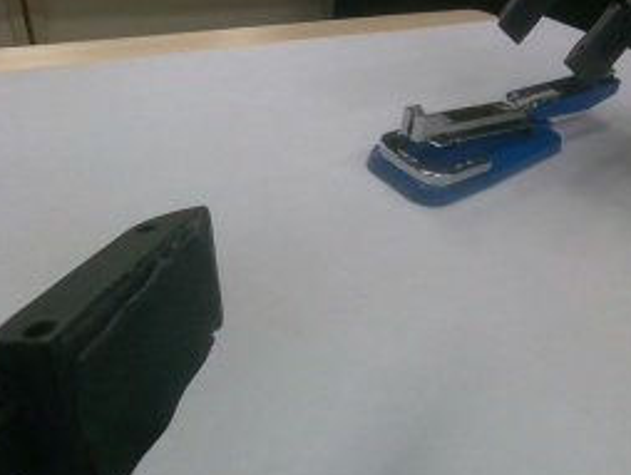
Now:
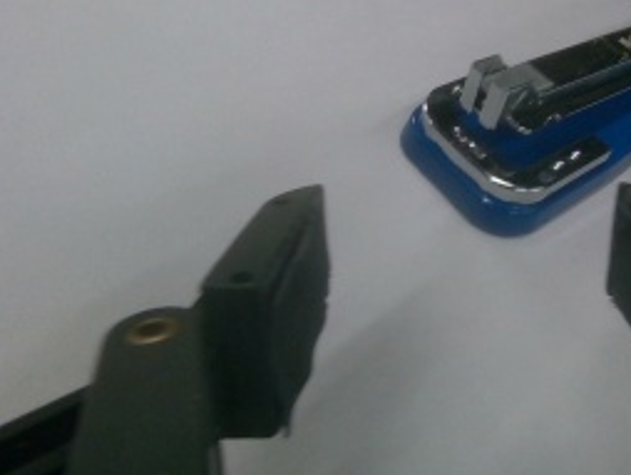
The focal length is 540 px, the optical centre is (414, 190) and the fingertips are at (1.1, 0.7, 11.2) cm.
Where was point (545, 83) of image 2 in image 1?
[448, 120]
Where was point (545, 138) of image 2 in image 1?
[452, 153]
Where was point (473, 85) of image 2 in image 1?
[406, 119]
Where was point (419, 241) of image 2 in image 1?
[377, 213]
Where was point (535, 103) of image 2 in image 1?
[444, 133]
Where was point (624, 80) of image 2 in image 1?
[500, 126]
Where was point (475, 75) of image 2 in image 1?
[407, 113]
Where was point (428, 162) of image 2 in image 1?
[383, 171]
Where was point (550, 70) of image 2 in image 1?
[451, 116]
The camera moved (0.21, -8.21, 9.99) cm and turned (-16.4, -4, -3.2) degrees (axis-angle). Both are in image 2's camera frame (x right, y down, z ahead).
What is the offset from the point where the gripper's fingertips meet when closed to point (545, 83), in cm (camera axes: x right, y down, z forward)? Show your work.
Match in image 1: (448, 120)
Lens distortion: small
With the camera's turn undone = (448, 120) rotated by (16.4, 4, 3.2) degrees = (500, -46)
Shift in y = -46 − 83 = -129 px
Pixels from centre = -46 − 190 = -236 px
Depth = (focal length × move down − pixels from centre × move ahead) ÷ shift = (540 × (-8.21) − (-236) × 9.99) ÷ (-129) = (-4433.4 − (-2357.64)) ÷ (-129) = -2075.76 ÷ (-129) = 16.1 cm
Right of the camera = (x − centre x) × depth ÷ focal length = (545 − 414) × 16.1 ÷ 540 = 3.9 cm
Down from the camera = (y − centre y) × depth ÷ focal length = (83 − 190) × 16.1 ÷ 540 = -3.2 cm
From the fingertips = (right, down, depth) − fingertips = (3.9, -3.2, 16.1) − (1.1, 0.7, 11.2) = (2.8, -3.9, 4.9) cm
Between the fingers? no
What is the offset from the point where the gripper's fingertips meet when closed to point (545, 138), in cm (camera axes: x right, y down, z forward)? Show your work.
Match in image 1: (452, 153)
Lens distortion: small
With the camera's turn undone = (452, 153) rotated by (16.4, 4, 3.2) degrees = (501, -7)
Shift in y = -7 − 138 = -145 px
Pixels from centre = -7 − 190 = -197 px
Depth = (focal length × move down − pixels from centre × move ahead) ÷ shift = (540 × (-8.21) − (-197) × 9.99) ÷ (-145) = (-4433.4 − (-1968.03)) ÷ (-145) = -2465.37 ÷ (-145) = 17.0 cm
Right of the camera = (x − centre x) × depth ÷ focal length = (545 − 414) × 17.0 ÷ 540 = 4.1 cm
Down from the camera = (y − centre y) × depth ÷ focal length = (138 − 190) × 17.0 ÷ 540 = -1.6 cm
From the fingertips = (right, down, depth) − fingertips = (4.1, -1.6, 17.0) − (1.1, 0.7, 11.2) = (3.0, -2.3, 5.8) cm
Between the fingers? no
